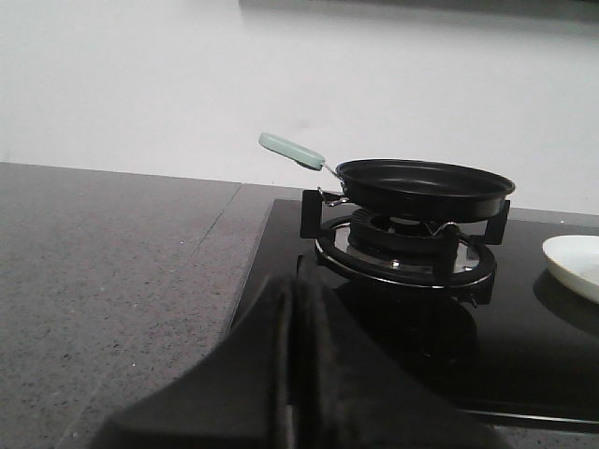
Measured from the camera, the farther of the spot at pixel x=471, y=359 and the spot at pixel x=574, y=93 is the spot at pixel x=574, y=93.
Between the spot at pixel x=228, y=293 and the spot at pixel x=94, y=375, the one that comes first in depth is the spot at pixel x=94, y=375.
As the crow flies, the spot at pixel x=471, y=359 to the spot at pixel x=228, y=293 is 18 centimeters.
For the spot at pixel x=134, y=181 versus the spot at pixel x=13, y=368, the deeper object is the spot at pixel x=134, y=181.
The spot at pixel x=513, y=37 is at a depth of 67 centimeters.
